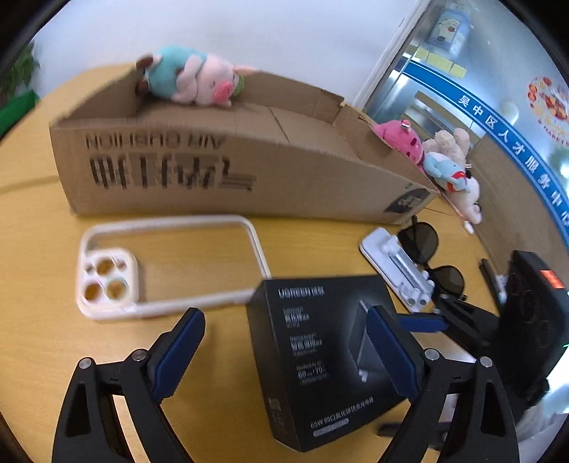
Can you see the cardboard tray? (Y/N) Answer: Y
